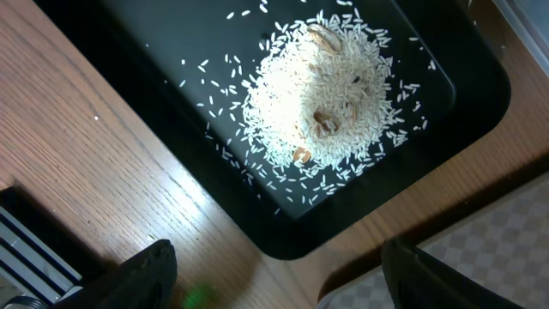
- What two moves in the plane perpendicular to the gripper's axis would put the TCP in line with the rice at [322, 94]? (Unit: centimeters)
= right 3.2 / up 2.4
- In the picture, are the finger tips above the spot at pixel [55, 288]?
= yes
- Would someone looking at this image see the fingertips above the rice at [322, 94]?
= no
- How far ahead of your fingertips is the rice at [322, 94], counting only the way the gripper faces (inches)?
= 4.8
